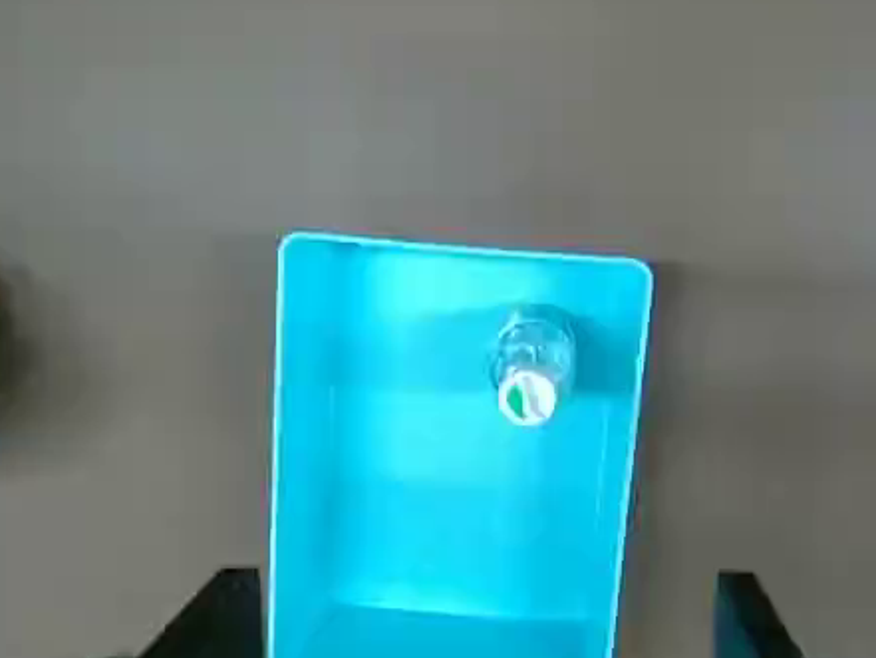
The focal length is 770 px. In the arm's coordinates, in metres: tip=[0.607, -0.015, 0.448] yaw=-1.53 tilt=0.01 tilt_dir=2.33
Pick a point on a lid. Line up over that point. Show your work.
Lid: pixel (527, 392)
Spot straight below the gripper: (534, 339)
Gap right in the image ~ -0.002 m
Gap up in the image ~ -0.018 m
Image right, in the arm's axes = (cos(yaw), sin(yaw)) = (cos(-1.53), sin(-1.53)) = (0.041, -0.999)
Image up, in the arm's axes = (-sin(yaw), cos(yaw)) = (0.999, 0.041)
Move = gap right * image right + gap up * image up = -0.002 * (0.041, -0.999) + (-0.018) * (0.999, 0.041) = (-0.018, 0.001) m
New position = tip + move = (0.607, -0.015) + (-0.018, 0.001) = (0.589, -0.014) m
Distance to move = sqrt((-0.018)**2 + 0.001**2) = 0.018 m
Already lined up (within 0.02 m)? 0.018 < 0.02, so yes
